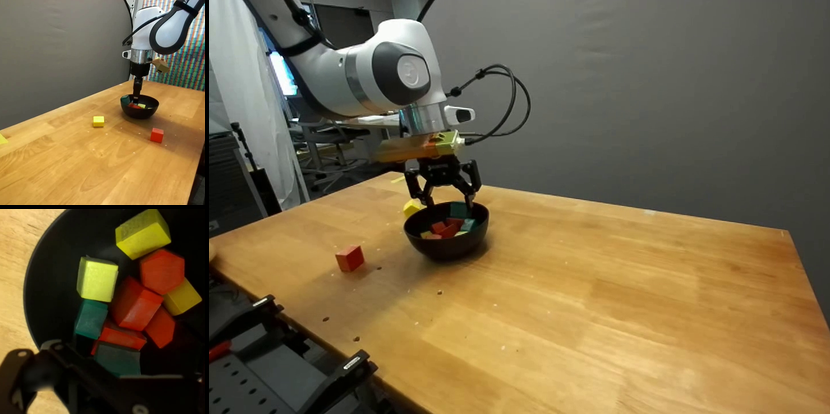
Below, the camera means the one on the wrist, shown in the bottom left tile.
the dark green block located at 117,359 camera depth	18.3cm
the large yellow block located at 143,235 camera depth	16.7cm
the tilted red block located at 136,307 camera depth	18.6cm
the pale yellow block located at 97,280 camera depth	18.5cm
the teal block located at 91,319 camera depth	19.0cm
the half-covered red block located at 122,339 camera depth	19.2cm
